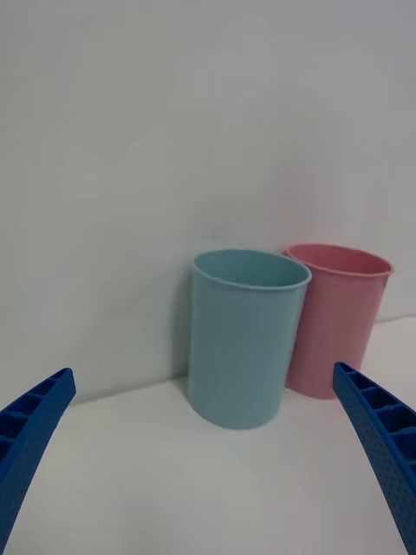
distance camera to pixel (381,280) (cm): 48.5
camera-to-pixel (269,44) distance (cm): 45.7
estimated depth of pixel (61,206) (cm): 41.1
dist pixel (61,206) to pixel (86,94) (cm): 13.0
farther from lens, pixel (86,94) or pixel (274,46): pixel (274,46)
